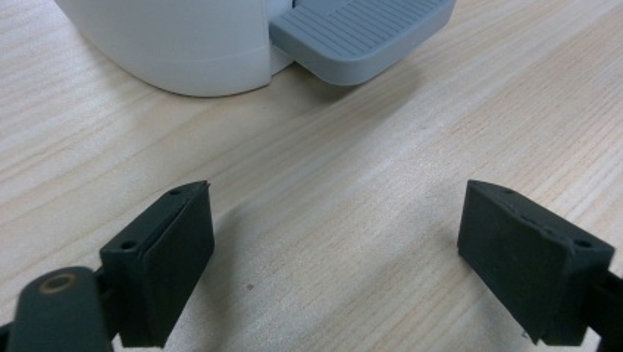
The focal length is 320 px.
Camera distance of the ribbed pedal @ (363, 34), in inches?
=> 4.4in
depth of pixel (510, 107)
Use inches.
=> 5.5in
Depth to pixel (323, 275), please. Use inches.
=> 4.1in
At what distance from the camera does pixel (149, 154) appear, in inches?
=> 4.9in
